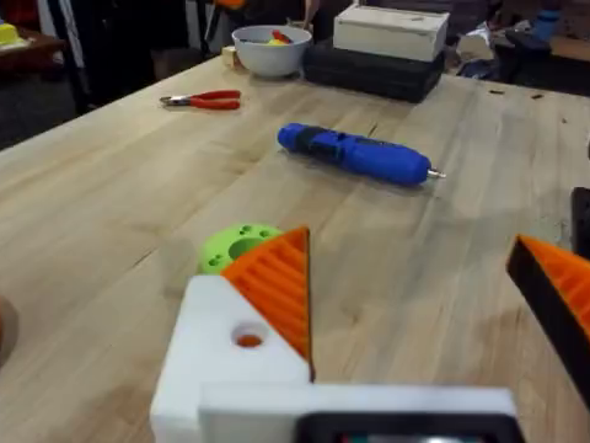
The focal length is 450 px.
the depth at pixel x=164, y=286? 40.4cm.
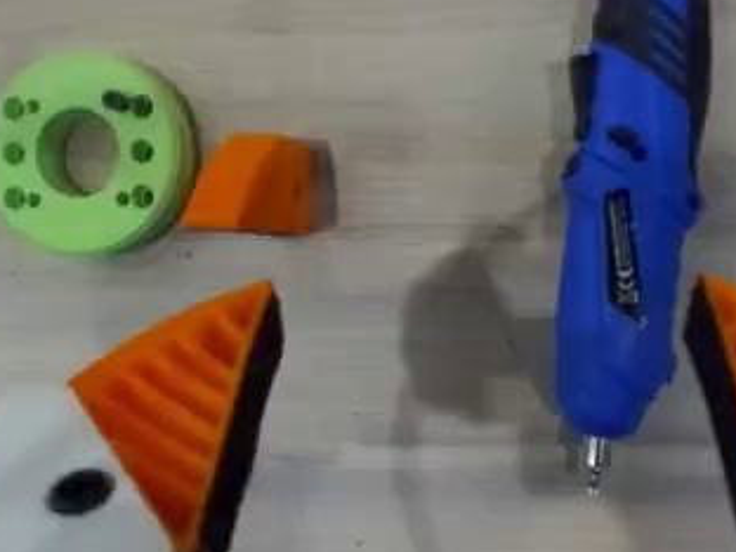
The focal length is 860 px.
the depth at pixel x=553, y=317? 36.5cm.
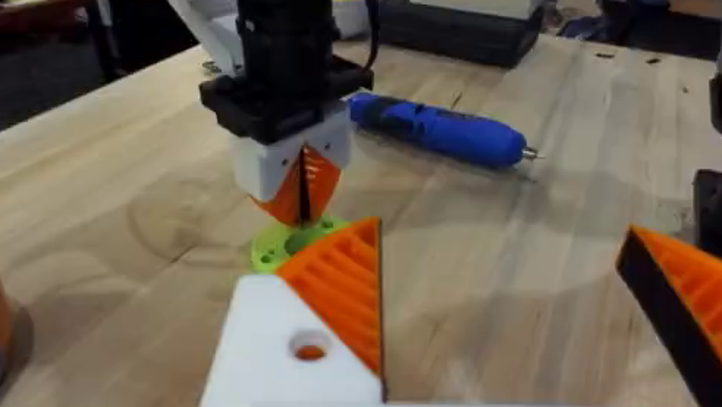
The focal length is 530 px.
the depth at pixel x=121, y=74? 281.1cm.
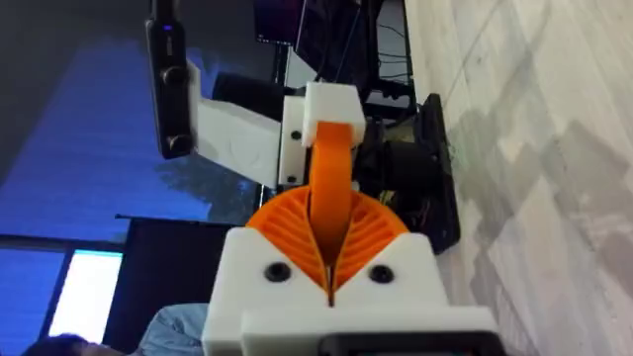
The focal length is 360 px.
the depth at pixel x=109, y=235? 234.8cm.
